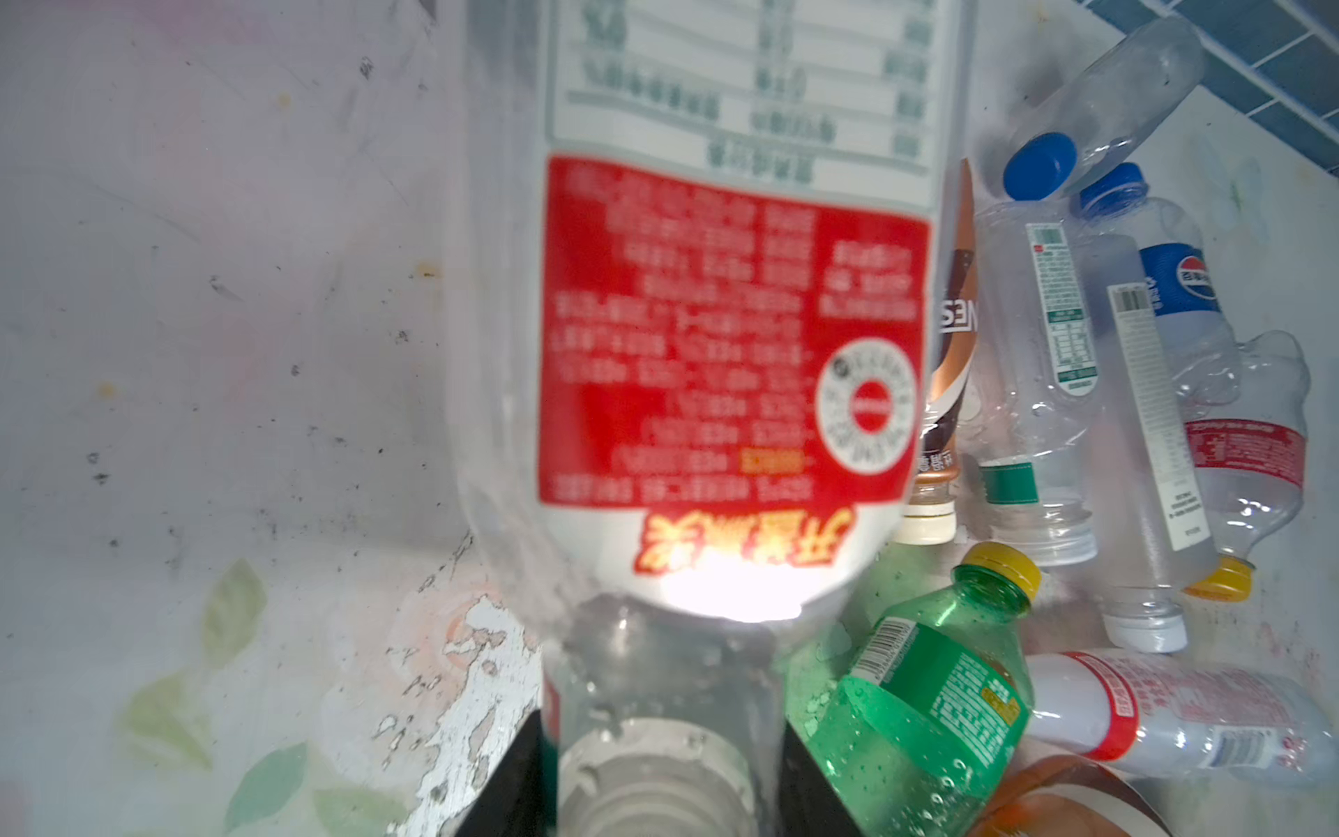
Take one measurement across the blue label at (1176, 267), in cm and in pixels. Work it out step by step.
Real span ≈ 3.9 cm
Edges: (1172, 243), (1186, 311)
Span in pixels = √((1186 - 1172)² + (311 - 243)²) = 69 px
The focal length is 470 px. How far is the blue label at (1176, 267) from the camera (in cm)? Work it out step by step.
Distance = focal length · real span / span in pixels = 470 · 3.9 / 69 = 26.6 cm
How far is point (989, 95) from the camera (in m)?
0.318
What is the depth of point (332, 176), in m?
0.184
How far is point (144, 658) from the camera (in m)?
0.150
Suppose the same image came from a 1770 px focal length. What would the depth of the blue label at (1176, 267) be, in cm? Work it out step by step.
Distance = focal length · real span / span in pixels = 1770 · 3.9 / 69 = 100.0 cm
